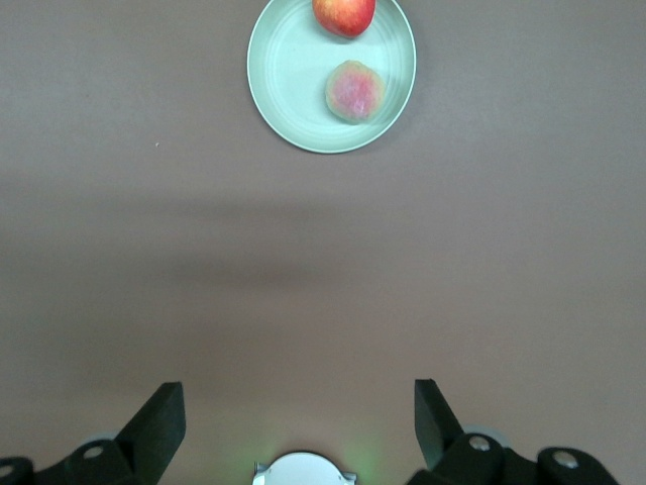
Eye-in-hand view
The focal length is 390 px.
In the actual world, pixel (x=184, y=189) is how far from pixel (x=521, y=439)? Roughly is fine.
About 69 centimeters

Guess how far pixel (x=522, y=35) is from the lens. Roughly is fine.
About 51 centimeters

Estimate the true distance between pixel (x=155, y=279) and pixel (x=252, y=238). Roughly is fine.
About 18 centimeters

